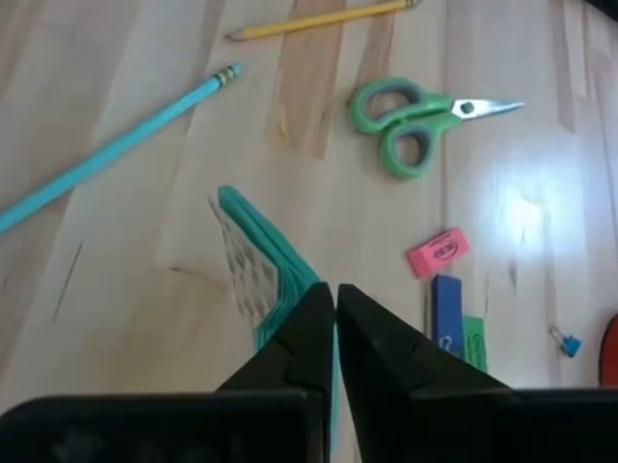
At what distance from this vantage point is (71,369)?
18.8cm

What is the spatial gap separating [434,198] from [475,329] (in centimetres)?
9.7

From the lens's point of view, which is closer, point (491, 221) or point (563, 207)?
point (491, 221)

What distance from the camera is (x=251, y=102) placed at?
26.4 cm

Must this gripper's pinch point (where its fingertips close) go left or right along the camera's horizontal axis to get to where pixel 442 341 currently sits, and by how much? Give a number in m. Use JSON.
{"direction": "right", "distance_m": 0.078}

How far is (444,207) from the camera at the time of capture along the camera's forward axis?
31.3cm

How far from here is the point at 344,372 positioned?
95 mm

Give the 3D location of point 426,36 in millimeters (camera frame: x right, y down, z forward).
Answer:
(100, -166, 354)

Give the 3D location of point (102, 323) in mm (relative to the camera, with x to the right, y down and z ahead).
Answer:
(-98, 44, 198)

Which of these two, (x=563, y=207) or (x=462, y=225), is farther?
(x=563, y=207)

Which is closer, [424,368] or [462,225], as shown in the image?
[424,368]

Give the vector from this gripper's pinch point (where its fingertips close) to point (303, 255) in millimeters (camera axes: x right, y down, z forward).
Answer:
(-12, -3, 143)

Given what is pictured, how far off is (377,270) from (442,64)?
197 mm

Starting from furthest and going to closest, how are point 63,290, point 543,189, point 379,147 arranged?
point 543,189
point 379,147
point 63,290

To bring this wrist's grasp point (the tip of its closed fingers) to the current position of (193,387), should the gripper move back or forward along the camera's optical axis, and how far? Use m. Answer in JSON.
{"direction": "forward", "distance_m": 0.098}

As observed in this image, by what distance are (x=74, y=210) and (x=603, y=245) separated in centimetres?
42.9

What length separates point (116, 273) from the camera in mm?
206

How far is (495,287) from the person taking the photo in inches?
12.38

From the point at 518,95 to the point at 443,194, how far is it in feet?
0.507

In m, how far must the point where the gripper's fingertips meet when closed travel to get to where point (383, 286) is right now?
0.168

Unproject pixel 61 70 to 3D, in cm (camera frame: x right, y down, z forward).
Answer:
(-13.2, -8.6, 21.8)

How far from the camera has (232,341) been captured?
0.222 meters

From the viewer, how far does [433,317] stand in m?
0.281

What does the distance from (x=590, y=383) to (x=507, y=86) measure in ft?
0.861

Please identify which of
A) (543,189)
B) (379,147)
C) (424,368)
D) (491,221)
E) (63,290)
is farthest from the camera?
(543,189)

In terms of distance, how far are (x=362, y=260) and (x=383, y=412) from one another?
20.3cm

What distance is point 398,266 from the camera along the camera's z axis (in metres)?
0.281
